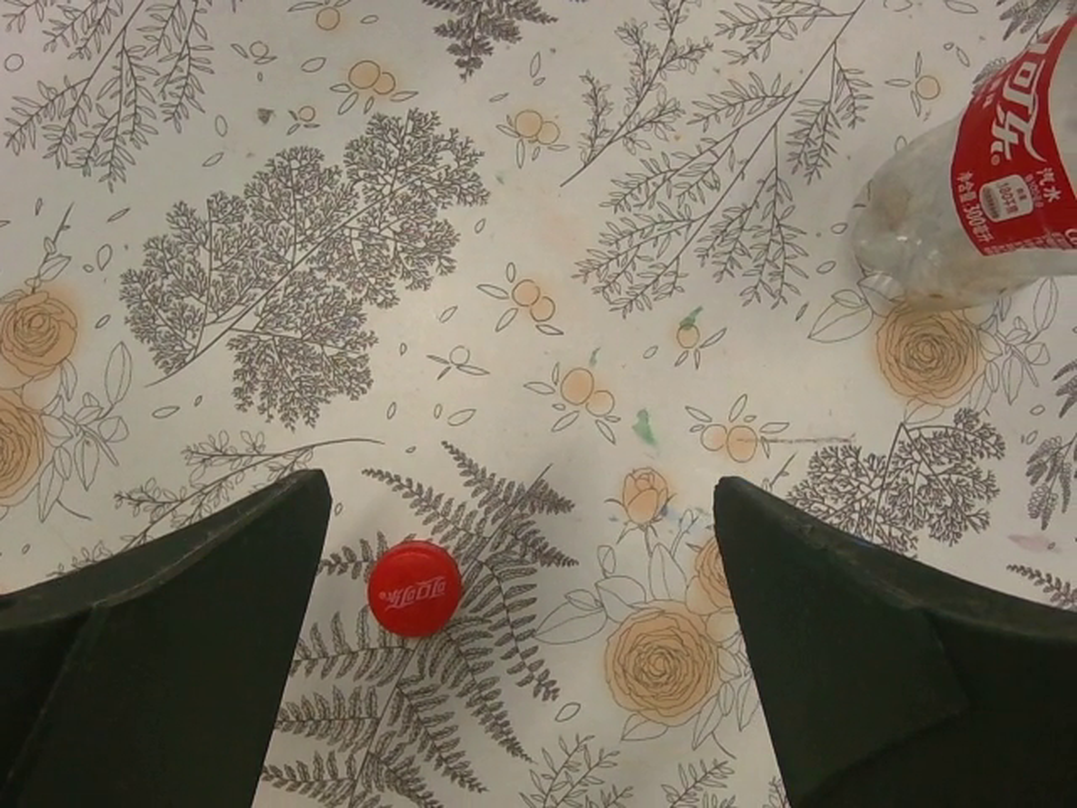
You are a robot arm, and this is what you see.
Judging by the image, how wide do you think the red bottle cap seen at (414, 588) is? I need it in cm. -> 3.0
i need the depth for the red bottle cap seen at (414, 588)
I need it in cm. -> 20.9
